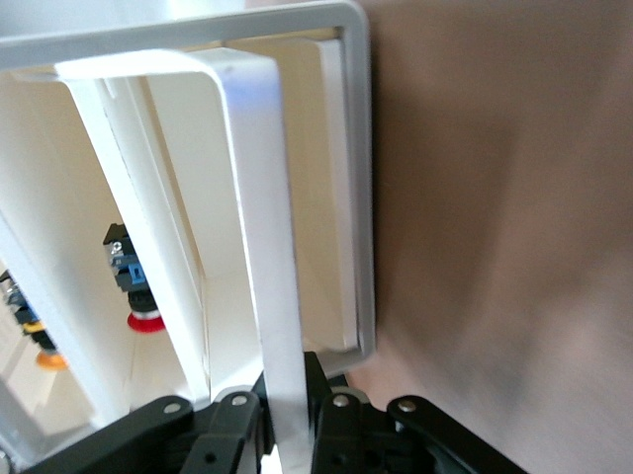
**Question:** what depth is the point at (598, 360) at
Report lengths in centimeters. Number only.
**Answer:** 12.9

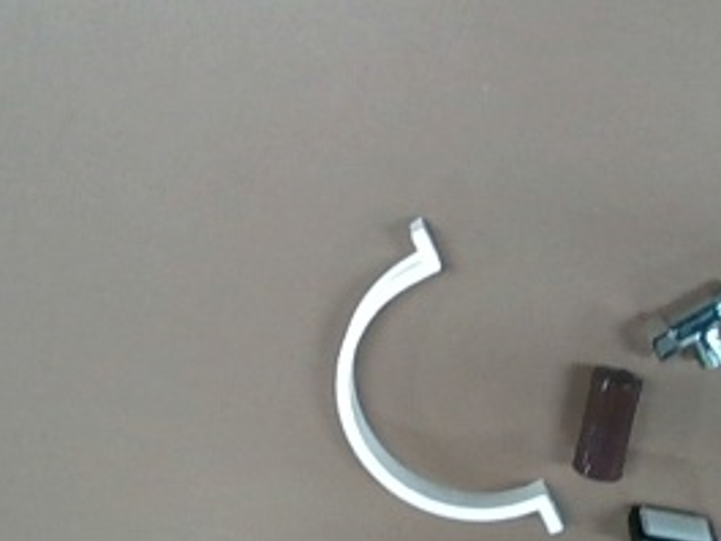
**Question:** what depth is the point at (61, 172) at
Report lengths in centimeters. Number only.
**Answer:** 61.4

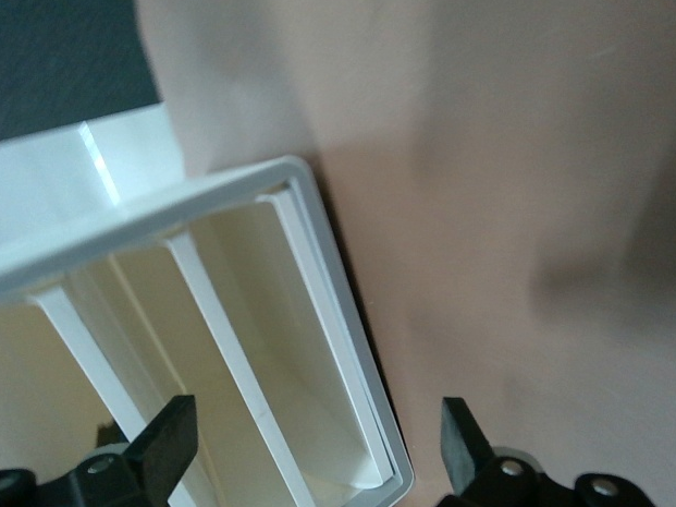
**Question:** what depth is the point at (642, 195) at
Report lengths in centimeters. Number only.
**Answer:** 11.1

